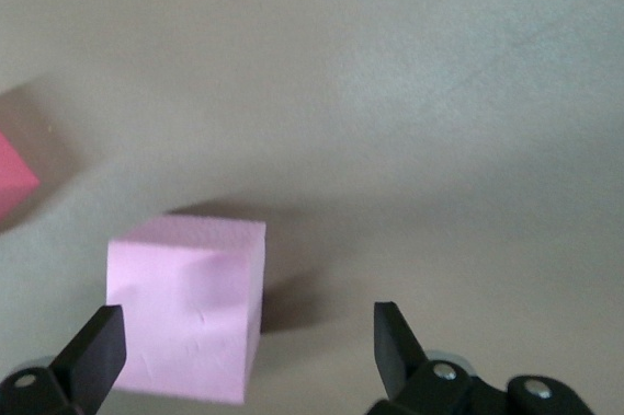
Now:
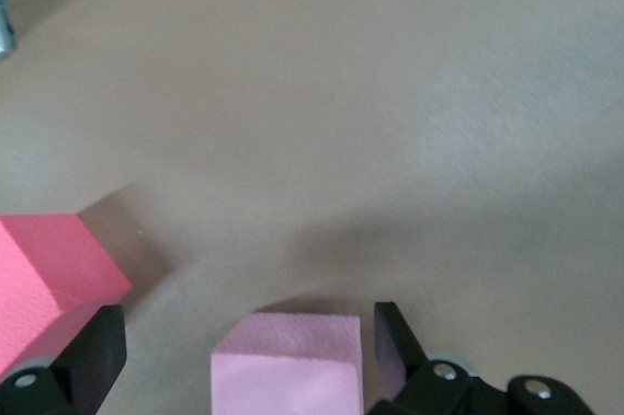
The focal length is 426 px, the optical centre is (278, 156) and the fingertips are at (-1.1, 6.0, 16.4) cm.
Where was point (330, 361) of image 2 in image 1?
[226, 255]
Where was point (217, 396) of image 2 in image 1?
[112, 281]
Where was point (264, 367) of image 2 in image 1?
[161, 257]
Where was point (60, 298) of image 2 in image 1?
out of view
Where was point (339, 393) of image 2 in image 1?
[233, 285]
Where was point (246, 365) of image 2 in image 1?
[143, 254]
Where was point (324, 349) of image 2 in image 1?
[222, 245]
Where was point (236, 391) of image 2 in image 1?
[131, 277]
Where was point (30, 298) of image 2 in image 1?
out of view
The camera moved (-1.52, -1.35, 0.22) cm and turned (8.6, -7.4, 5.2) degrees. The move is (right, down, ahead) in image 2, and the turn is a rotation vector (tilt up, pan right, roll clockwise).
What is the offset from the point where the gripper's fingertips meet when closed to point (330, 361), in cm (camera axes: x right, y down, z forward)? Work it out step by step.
Same point in image 1: (226, 255)
Lens distortion: small
Corrected for the turn = (226, 255) rotated by (-8.6, 7.4, -5.2) degrees = (293, 327)
Disparity in x = 293 - 330 = -37 px
Pixels from centre = 293 - 278 = 15 px
Depth = (focal length * move right - pixels from centre * move ahead) / disparity = (426 * (-1.52) - 15 * 0.22) / (-37) = (-647.52 - 3.3) / (-37) = -650.82 / (-37) = 17.6 cm
Right of the camera = (x - centre x) * depth / focal length = (330 - 278) * 17.6 / 426 = 2.1 cm
Down from the camera = (y - centre y) * depth / focal length = (361 - 156) * 17.6 / 426 = 8.5 cm
Offset = (right, down, depth) - fingertips = (2.1, 8.5, 17.6) - (-1.1, 6.0, 16.4) = (3.2, 2.5, 1.2) cm
Between the fingers? no
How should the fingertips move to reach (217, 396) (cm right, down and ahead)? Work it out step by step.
Same point in image 1: (112, 281)
Lens distortion: small
Corrected for the turn = (112, 281) rotated by (-8.6, 7.4, -5.2) degrees = (180, 360)
Disparity in x = 180 - 217 = -37 px
Pixels from centre = 180 - 278 = -98 px
Depth = (focal length * move right - pixels from centre * move ahead) / disparity = (426 * (-1.52) - (-98) * 0.22) / (-37) = (-647.52 - (-21.56)) / (-37) = -625.96 / (-37) = 16.9 cm
Right of the camera ≈ -2.4 cm
Down from the camera ≈ 9.7 cm
Offset = (right, down, depth) - fingertips = (-2.4, 9.7, 16.9) - (-1.1, 6.0, 16.4) = (-1.3, 3.7, 0.5) cm
Between the fingers? no
